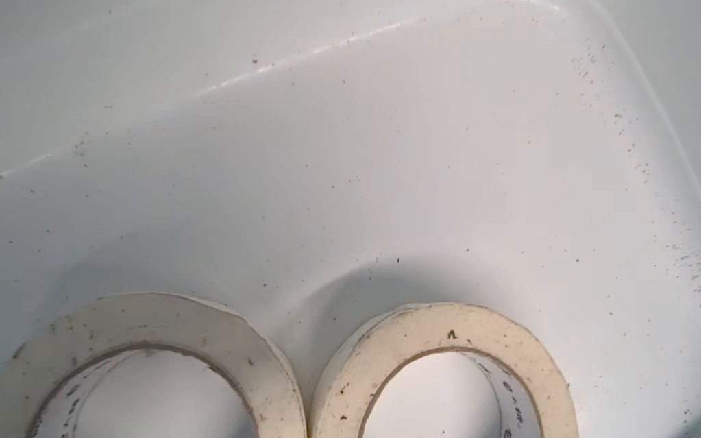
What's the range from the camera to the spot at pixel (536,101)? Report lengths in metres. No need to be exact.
0.24

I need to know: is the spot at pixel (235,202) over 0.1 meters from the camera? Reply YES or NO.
YES

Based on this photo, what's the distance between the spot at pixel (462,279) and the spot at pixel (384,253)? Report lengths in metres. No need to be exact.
0.04

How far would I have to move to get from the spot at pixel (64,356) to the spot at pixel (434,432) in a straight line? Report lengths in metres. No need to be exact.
0.15

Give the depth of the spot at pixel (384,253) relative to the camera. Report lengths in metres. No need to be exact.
0.22

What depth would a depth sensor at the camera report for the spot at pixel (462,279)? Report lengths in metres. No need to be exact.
0.22

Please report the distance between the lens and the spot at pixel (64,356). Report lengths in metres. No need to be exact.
0.16

